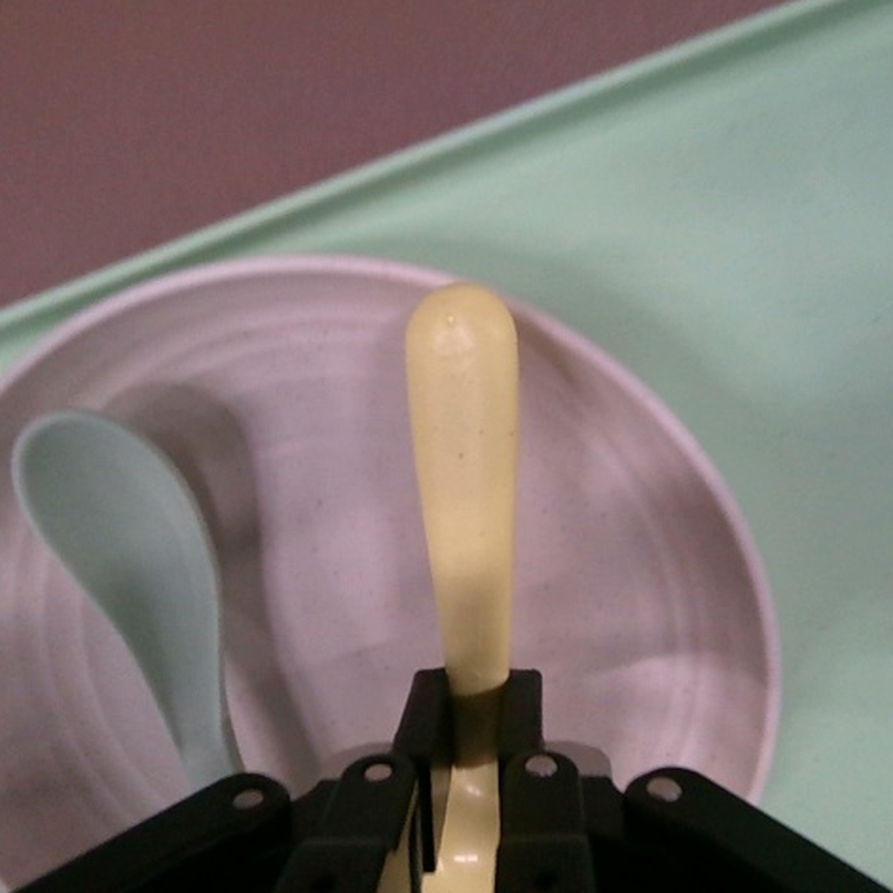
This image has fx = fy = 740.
The grey-green spoon seen at (x=101, y=493) is approximately 29 mm in width.
